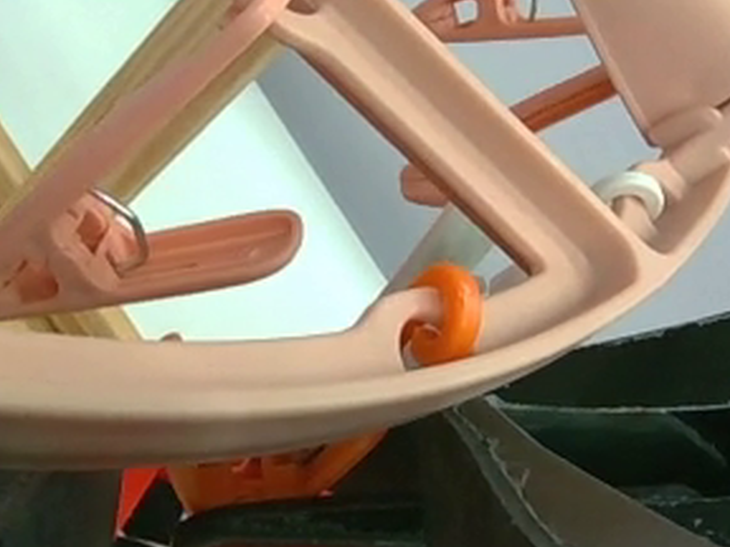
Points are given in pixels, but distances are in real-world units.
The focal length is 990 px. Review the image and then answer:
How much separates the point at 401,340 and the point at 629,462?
78 millimetres

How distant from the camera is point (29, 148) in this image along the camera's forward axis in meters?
0.638

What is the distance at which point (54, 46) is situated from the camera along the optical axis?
0.709m

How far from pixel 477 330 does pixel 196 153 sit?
0.670 metres

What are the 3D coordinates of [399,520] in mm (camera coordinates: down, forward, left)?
(38, 154, -5)

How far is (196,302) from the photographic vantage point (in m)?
0.671

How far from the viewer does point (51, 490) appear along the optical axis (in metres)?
0.100

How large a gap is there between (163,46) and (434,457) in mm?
358

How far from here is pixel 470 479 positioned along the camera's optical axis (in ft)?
0.360

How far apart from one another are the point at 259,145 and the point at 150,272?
717 millimetres

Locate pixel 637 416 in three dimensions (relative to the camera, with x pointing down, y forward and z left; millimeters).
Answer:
(23, 168, -44)

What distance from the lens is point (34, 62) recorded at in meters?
0.685

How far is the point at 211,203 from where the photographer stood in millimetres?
740

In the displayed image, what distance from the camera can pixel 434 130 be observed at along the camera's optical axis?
11.5 cm

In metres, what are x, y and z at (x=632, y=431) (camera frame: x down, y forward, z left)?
(0.026, 0.167, -0.043)

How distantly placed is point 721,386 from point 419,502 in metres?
0.056

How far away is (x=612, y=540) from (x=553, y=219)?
45 mm

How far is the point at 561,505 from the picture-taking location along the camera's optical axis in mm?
97
